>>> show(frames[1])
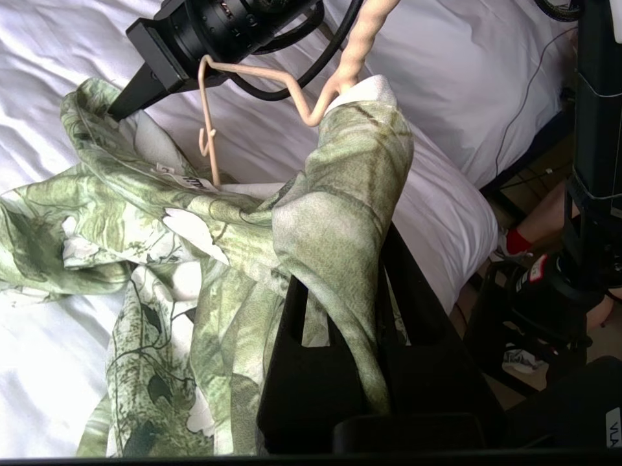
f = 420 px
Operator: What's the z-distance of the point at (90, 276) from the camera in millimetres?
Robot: 316 mm
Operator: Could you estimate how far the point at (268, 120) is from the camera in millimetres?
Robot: 556 mm
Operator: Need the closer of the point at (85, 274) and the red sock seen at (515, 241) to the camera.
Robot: The point at (85, 274)
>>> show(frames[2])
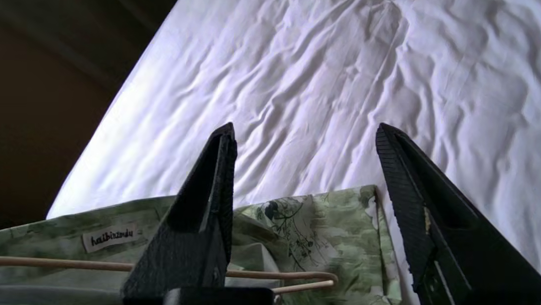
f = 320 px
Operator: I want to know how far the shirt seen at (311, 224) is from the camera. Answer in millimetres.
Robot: 465 mm
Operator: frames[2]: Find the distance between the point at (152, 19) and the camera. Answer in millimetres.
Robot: 1528 mm
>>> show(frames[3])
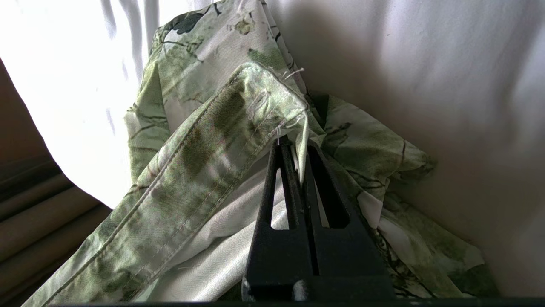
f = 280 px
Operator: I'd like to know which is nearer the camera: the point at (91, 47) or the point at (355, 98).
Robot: The point at (355, 98)
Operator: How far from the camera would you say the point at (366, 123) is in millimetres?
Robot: 156 mm
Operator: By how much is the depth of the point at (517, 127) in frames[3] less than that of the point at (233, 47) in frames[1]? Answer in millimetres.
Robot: 164 mm
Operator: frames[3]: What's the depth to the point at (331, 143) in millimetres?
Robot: 160 mm
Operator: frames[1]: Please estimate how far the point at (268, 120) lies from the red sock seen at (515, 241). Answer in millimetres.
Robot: 1221 mm
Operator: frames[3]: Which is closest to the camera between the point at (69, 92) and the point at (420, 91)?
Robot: The point at (420, 91)
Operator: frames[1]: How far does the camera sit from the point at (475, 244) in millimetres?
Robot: 662 mm
